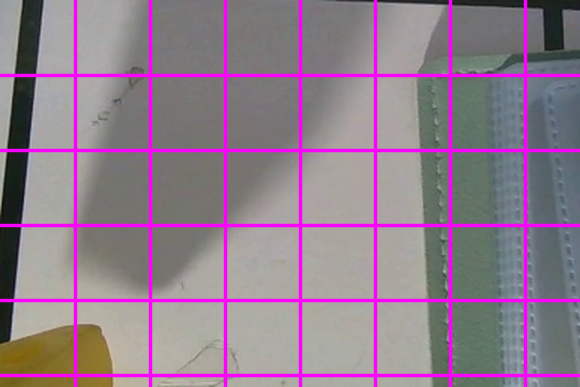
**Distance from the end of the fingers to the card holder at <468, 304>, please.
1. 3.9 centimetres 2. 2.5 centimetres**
2

